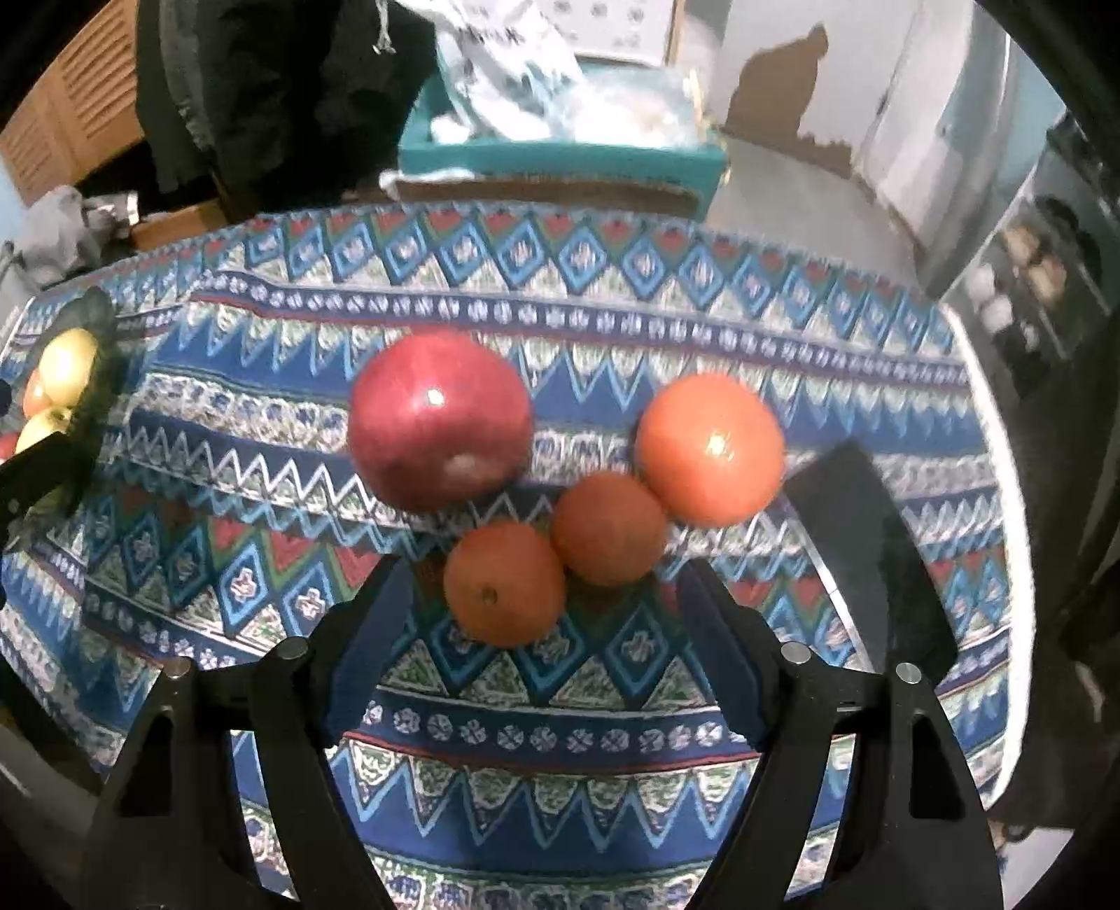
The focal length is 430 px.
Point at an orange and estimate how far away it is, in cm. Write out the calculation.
Position in the image: (608, 523)
Edges: (568, 489), (650, 570)
Apparent span = sqrt((650 - 568)^2 + (570 - 489)^2) = 115 px
Actual span ≈ 4.3 cm
Depth = focal length * actual span / apparent span = 430 * 4.3 / 115 = 16.1 cm
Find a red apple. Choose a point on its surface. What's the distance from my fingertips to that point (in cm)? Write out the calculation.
Where the fingertips would meet: at (545, 571), depth ≈ 12.9 cm
Red apple: at (441, 415), depth ≈ 14.3 cm
Forward = object depth - fingertip depth = 14.3 - 12.9 = 1.4 cm
Right of the fingertips ≈ -3.5 cm
Down from the fingertips ≈ -4.9 cm
Distance = sqrt(forward^2 + right^2 + down^2) = sqrt(1.4^2 + (-3.5)^2 + (-4.9)^2) = 6.2 cm
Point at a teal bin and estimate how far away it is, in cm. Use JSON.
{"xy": [694, 169], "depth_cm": 36.6}
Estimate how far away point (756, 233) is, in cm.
87.2
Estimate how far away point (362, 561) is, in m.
0.18
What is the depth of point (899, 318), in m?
0.23
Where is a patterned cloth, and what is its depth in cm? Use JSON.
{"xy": [573, 769], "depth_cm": 13.7}
